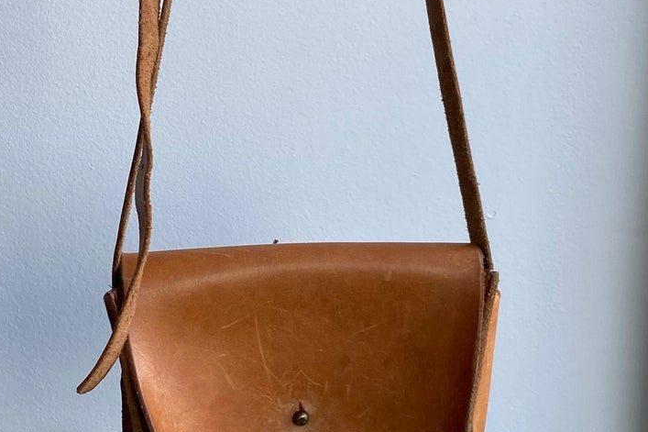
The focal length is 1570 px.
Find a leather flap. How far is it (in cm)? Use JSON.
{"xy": [307, 352], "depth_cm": 74.4}
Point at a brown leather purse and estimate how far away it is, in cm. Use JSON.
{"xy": [290, 324], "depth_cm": 74.3}
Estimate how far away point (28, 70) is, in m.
0.82
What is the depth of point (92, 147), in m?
0.83
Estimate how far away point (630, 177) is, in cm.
87.5
